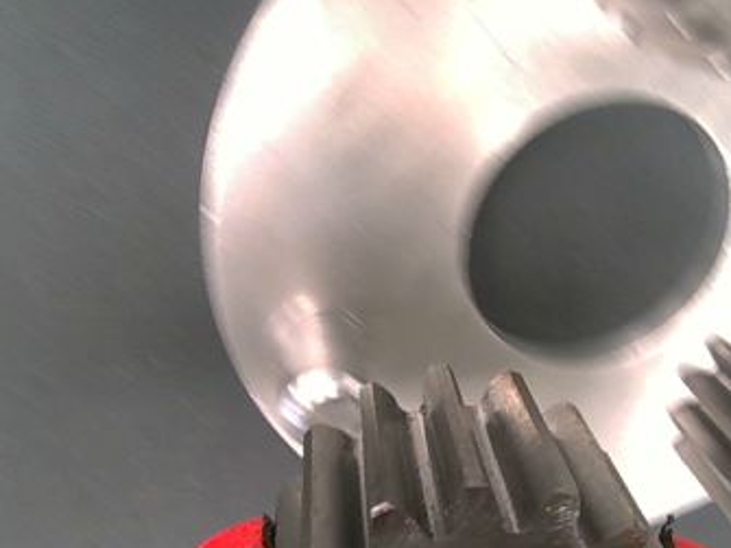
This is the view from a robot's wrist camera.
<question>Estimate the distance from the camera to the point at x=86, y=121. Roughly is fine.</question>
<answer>About 14 centimetres</answer>
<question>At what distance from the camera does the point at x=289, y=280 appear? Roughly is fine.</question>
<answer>About 15 centimetres</answer>
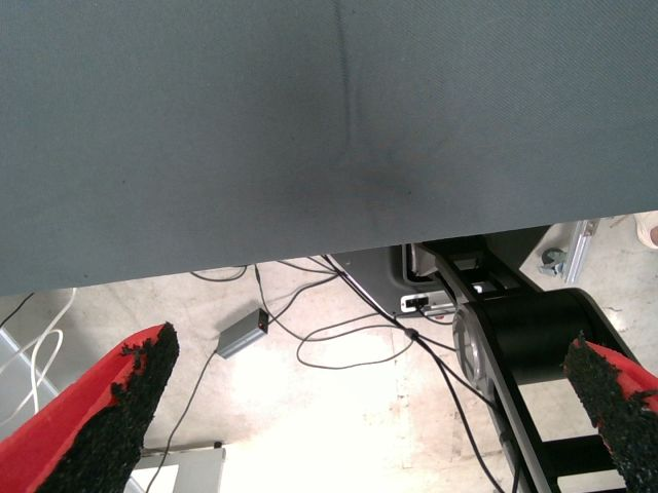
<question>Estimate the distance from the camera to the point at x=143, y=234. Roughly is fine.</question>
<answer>About 24 centimetres</answer>
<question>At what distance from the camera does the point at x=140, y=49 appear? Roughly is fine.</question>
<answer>About 19 centimetres</answer>
